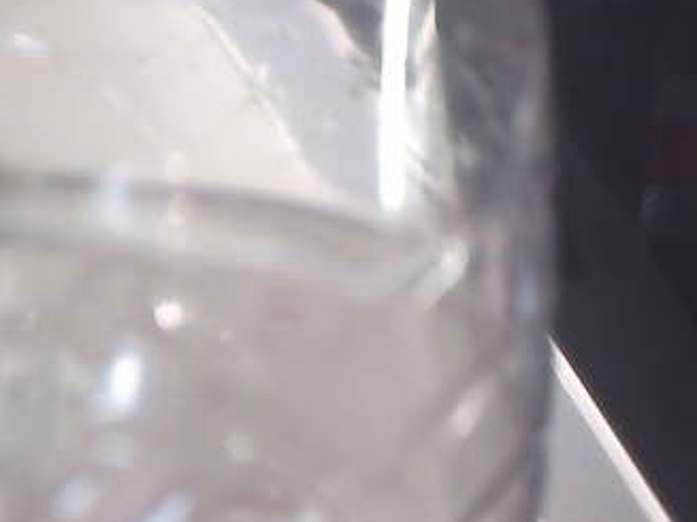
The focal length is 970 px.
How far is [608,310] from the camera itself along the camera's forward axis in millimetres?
487

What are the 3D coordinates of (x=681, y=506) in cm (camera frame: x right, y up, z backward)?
(16.6, -12.3, -49.5)

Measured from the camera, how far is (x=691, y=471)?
1.607 ft

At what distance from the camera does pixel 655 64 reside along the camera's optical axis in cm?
45.6

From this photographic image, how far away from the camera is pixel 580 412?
0.48 m

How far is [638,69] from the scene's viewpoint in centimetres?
45.9

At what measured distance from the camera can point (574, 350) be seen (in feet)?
1.63

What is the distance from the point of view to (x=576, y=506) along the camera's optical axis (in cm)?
49.3

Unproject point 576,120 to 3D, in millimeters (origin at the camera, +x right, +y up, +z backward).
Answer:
(110, 68, -472)

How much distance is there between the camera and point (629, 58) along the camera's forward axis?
1.505 feet

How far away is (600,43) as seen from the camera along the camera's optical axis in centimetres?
46.2

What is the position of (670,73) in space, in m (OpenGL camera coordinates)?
(0.149, 0.087, -0.454)
